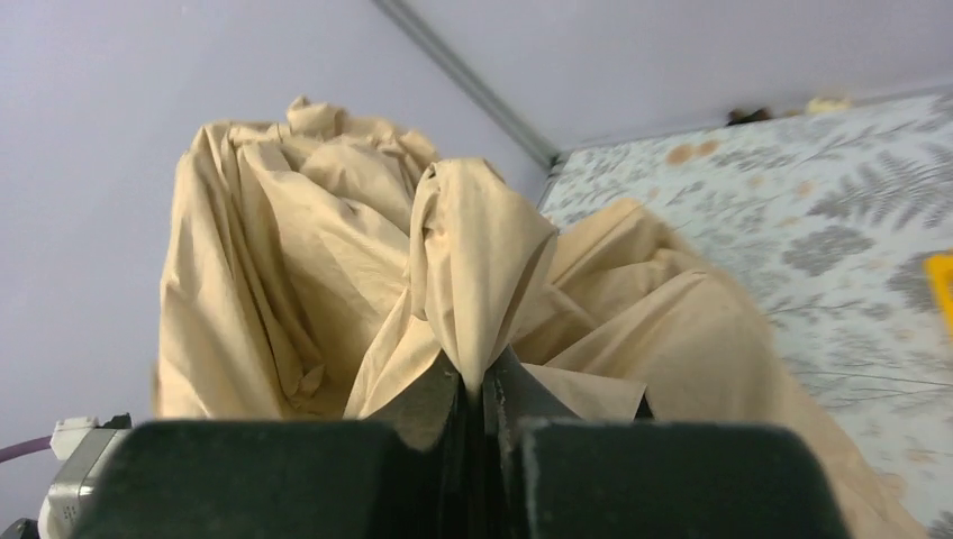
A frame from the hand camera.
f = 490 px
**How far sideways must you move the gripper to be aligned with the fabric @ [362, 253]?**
39 millimetres to the left

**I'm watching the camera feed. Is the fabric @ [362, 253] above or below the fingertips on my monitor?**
above

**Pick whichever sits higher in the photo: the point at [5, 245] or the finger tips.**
the point at [5, 245]

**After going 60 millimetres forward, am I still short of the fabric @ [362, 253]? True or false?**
false

